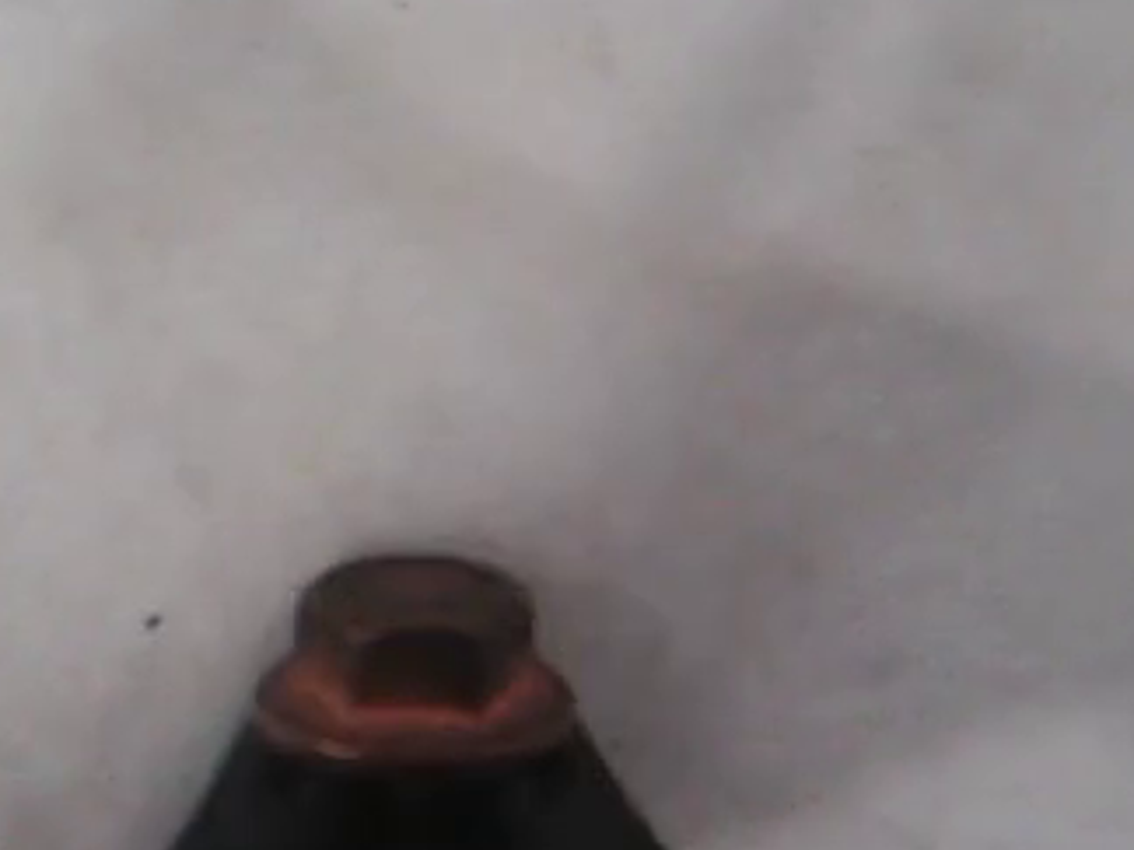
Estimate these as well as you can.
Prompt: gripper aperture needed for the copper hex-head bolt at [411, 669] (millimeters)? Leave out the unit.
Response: 17

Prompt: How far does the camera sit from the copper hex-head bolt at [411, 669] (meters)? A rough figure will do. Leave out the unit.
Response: 0.11

